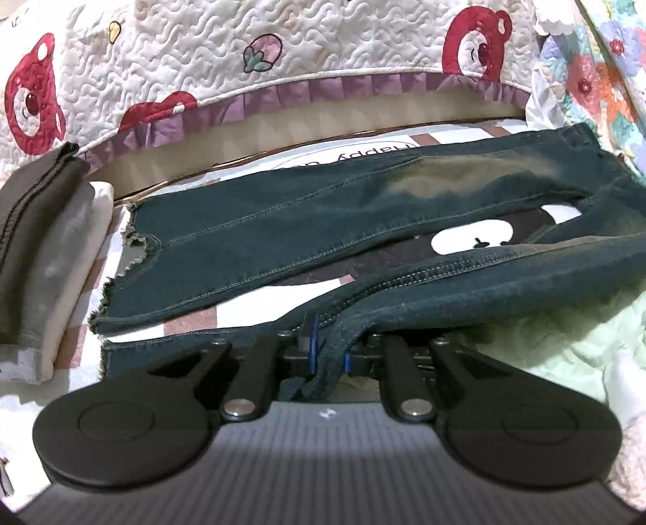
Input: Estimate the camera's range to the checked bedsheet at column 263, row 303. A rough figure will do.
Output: I'd estimate 32 centimetres.
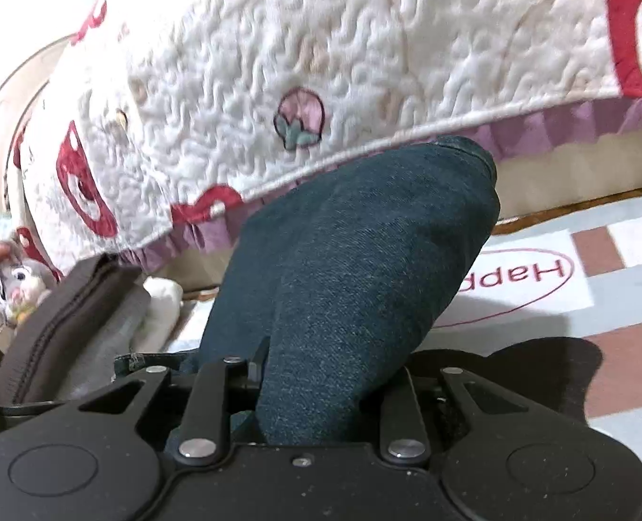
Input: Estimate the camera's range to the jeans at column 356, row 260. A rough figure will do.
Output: I'd estimate 10 centimetres.
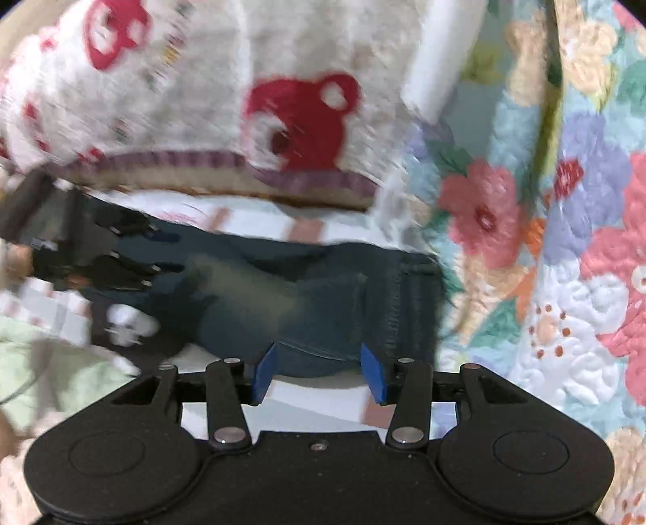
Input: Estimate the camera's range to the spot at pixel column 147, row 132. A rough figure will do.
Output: I'd estimate 49 centimetres.
